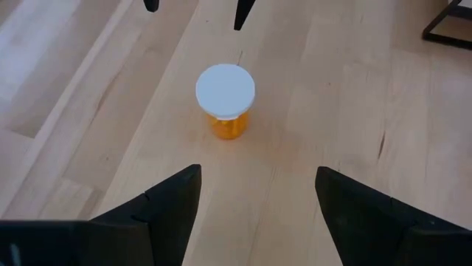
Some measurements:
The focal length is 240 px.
0.84 in: is the orange bottle wider than that?
(a) No (b) Yes
Answer:
b
